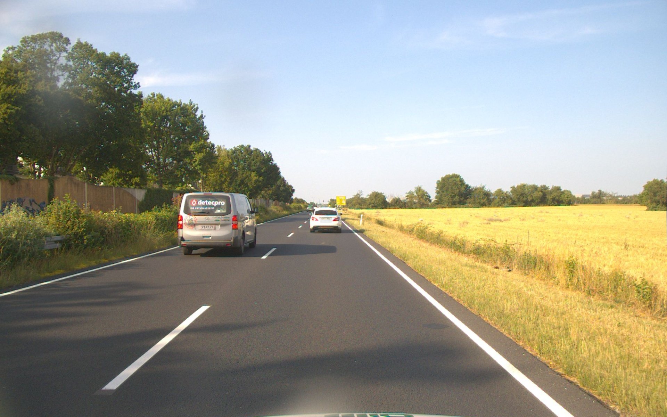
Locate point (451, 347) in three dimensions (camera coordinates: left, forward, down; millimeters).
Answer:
(-1231, 6159, 1493)

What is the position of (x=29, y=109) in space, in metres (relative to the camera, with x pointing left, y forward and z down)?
(21.88, 39.65, -6.41)

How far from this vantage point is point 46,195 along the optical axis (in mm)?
38724

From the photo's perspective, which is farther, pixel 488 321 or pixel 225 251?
pixel 225 251

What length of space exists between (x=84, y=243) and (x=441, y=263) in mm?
9835

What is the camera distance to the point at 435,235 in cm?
3586

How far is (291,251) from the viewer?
19328mm

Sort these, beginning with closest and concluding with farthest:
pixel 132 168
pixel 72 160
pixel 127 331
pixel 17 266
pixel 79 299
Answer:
pixel 127 331
pixel 79 299
pixel 17 266
pixel 72 160
pixel 132 168

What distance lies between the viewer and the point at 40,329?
6.97 m

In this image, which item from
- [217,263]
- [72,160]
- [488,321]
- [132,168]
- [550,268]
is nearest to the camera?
[488,321]

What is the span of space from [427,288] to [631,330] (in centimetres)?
396

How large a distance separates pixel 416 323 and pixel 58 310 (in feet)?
17.2

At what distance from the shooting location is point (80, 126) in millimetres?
46398

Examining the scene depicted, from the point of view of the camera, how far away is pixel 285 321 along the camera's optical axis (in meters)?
7.61

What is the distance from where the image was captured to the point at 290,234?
98.7ft

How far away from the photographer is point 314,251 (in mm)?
19393

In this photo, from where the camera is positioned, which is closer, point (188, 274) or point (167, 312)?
point (167, 312)

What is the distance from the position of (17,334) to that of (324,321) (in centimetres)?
378

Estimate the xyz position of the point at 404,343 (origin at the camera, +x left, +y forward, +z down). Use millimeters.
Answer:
(-746, 6388, 1498)

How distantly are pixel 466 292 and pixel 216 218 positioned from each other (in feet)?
26.3

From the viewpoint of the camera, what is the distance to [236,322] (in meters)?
7.46

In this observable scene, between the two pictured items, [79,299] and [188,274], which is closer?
[79,299]

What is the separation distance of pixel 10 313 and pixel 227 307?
3062mm
